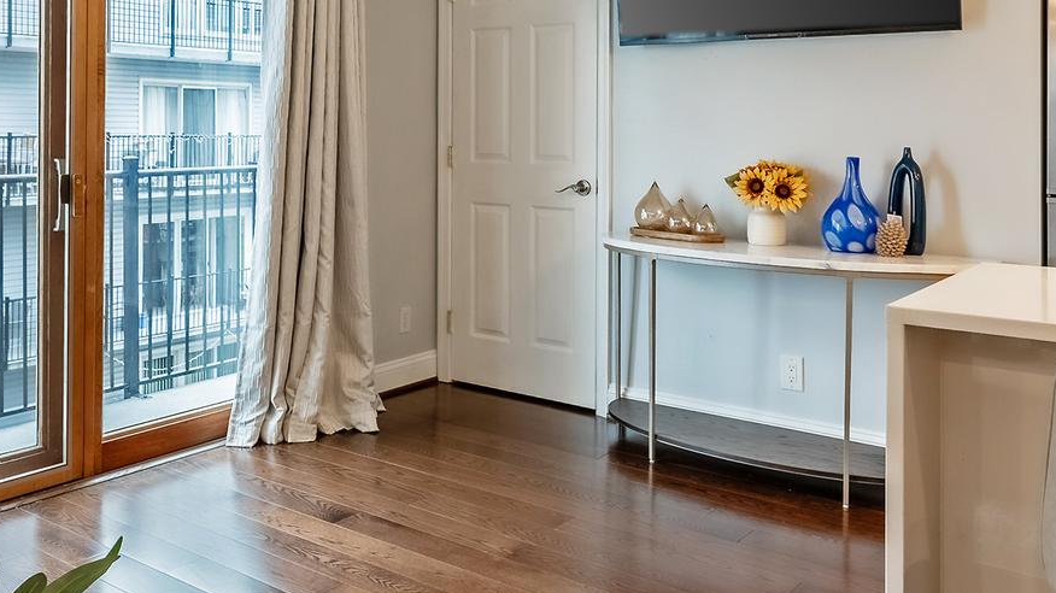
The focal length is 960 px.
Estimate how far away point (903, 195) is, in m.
3.16
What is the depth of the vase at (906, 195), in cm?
320.0
